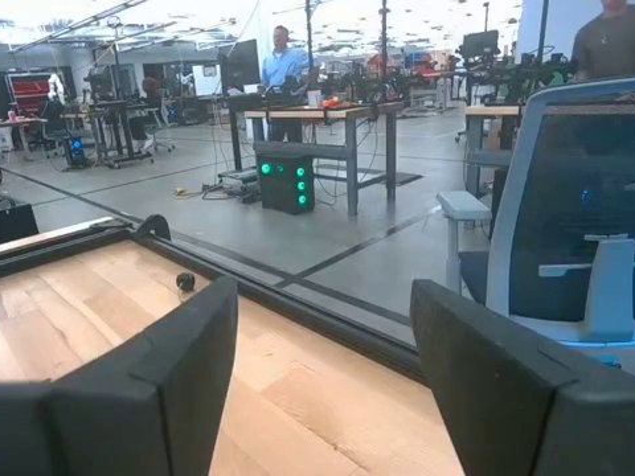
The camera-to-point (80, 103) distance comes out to 4.50m.
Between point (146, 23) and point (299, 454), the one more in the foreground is point (299, 454).
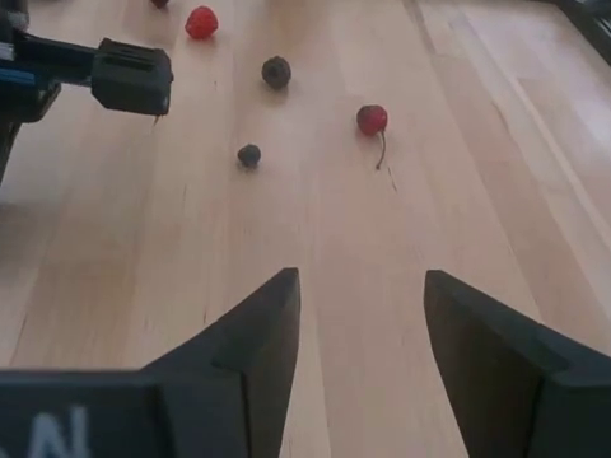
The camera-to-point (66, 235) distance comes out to 0.23m.
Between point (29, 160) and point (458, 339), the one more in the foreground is point (458, 339).
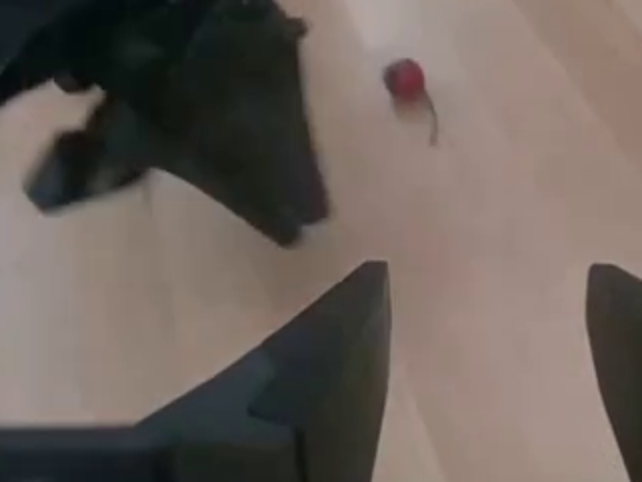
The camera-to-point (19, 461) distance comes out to 0.04m.
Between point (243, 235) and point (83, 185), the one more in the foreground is point (83, 185).
